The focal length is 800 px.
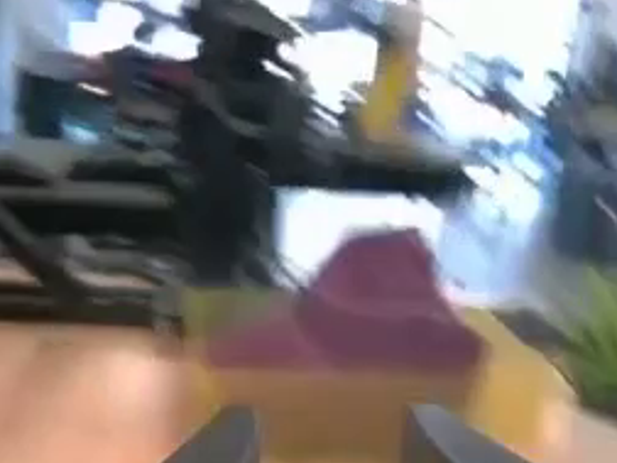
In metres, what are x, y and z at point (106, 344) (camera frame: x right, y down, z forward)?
(-0.181, 0.101, 0.694)

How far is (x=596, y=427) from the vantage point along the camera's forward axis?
1.549 ft

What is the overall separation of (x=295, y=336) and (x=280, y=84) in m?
0.192

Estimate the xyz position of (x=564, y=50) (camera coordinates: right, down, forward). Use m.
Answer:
(1.231, -0.868, 4.007)

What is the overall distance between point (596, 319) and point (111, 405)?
34.1 centimetres

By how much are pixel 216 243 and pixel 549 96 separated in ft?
11.789

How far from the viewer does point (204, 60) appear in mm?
613

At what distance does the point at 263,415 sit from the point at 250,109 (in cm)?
22.6

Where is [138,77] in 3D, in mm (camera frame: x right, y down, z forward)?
(-129, -115, 603)

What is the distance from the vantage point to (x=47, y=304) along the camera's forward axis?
74.2 cm

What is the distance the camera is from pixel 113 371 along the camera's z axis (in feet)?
2.101

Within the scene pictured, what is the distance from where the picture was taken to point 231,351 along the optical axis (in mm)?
547

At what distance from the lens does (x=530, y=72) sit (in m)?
4.054

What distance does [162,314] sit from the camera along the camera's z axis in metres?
0.744

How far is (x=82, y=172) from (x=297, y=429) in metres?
0.697

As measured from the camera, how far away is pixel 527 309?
2.847 ft

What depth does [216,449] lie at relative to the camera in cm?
8.5

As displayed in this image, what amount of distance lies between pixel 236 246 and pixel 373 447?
0.904ft
